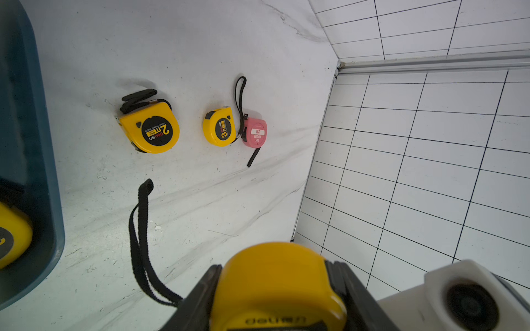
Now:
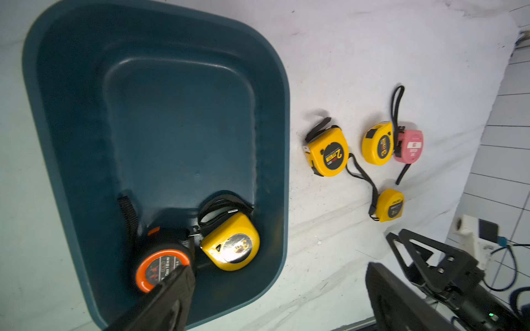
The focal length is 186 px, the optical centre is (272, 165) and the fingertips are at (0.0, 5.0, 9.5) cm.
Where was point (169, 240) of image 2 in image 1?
out of view
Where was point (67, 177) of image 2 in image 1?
out of view
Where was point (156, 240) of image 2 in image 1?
out of view
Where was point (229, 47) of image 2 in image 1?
out of view
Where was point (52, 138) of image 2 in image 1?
out of view
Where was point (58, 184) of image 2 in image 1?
out of view
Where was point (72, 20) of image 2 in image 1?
out of view
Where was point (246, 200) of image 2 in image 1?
[8, 181]
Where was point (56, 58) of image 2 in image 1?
out of view
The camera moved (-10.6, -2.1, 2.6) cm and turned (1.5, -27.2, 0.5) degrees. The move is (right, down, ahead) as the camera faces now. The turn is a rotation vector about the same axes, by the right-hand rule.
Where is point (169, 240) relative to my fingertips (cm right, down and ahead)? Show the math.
Match in image 1: out of view, so can't triangulate
Depth by eye: about 18.1 cm
Right of the camera: about -10.0 cm
Down from the camera: about 6.8 cm
Offset = (right, down, depth) - fingertips = (-10.0, 6.8, 18.1) - (0.0, 5.0, 9.5) = (-10.0, 1.8, 8.6) cm
Between the fingers? no
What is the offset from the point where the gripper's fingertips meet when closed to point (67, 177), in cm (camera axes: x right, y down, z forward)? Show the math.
Match in image 1: out of view, so can't triangulate
Depth by eye: about 11.8 cm
Right of the camera = (x - centre x) * depth / focal length = (67 - 272) * 11.8 / 186 = -13.0 cm
Down from the camera = (y - centre y) * depth / focal length = (177 - 165) * 11.8 / 186 = 0.8 cm
Offset = (right, down, depth) - fingertips = (-13.0, 0.8, 11.8) - (0.0, 5.0, 9.5) = (-13.0, -4.2, 2.3) cm
Between the fingers? no
